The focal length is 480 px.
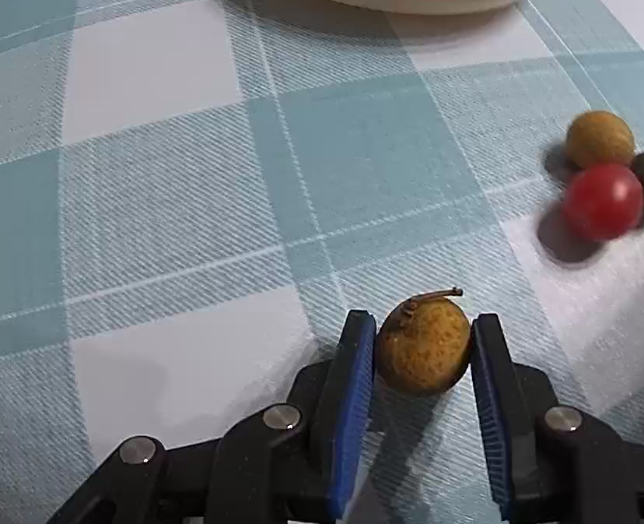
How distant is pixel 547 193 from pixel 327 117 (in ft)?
0.296

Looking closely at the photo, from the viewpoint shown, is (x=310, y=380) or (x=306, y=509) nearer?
(x=306, y=509)

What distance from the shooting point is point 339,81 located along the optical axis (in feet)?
0.604

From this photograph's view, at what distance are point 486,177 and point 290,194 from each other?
0.073m

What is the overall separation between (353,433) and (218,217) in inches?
3.57

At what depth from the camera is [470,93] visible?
186 mm

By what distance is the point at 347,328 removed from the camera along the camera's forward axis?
0.122 metres

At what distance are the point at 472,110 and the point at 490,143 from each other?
1.8cm

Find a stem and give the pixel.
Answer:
(441, 294)

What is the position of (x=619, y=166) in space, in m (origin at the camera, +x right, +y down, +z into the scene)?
(0.104, -0.032, 0.142)

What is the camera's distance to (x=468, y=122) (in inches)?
7.06

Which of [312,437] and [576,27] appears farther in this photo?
[576,27]

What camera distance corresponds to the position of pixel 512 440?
0.253 ft

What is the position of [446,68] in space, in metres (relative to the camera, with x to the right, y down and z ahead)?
(0.052, -0.084, 0.191)

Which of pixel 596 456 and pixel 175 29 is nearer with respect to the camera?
pixel 596 456

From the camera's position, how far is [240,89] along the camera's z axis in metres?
0.181

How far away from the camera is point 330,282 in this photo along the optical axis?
151 millimetres

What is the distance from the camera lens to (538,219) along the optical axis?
0.534 ft
